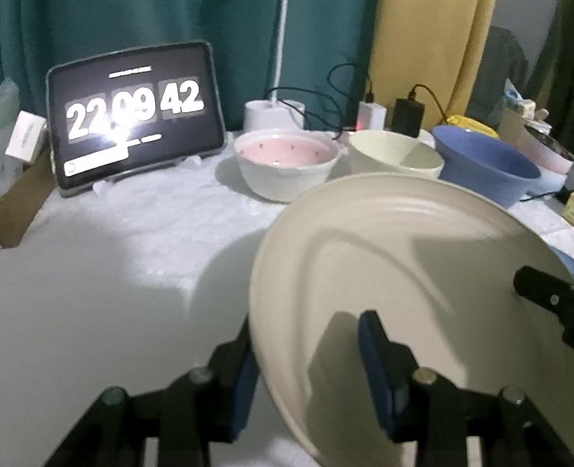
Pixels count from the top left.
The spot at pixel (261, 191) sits 0.319 metres from the camera.
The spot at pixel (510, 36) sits 0.769 metres from the camera.
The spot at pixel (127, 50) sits 0.318 metres from the camera.
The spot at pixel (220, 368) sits 0.085 metres from the camera.
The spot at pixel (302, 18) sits 0.376 metres from the camera.
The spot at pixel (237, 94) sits 0.451 metres from the camera.
